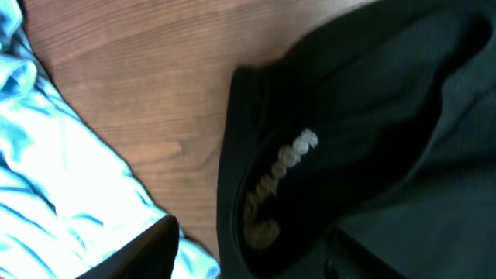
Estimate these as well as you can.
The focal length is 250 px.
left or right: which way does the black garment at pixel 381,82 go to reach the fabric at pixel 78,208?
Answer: left
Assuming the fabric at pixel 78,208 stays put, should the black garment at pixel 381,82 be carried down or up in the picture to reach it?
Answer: down
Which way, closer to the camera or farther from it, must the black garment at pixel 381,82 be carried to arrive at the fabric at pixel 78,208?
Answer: farther
